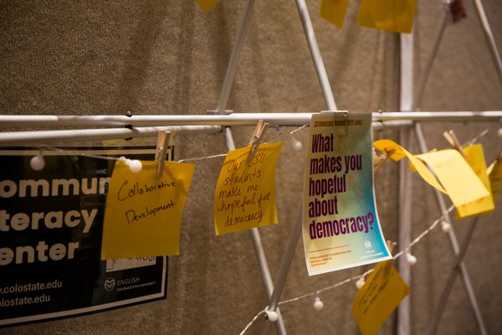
closer to viewer the poster at (340, 194) vs the metal pole at (428, 63) ... The poster.
larger item between the poster at (340, 194) and the wooden clothespin at (161, 151) ... The poster.
depth of the wooden clothespin at (161, 151) ... 1.11 metres.
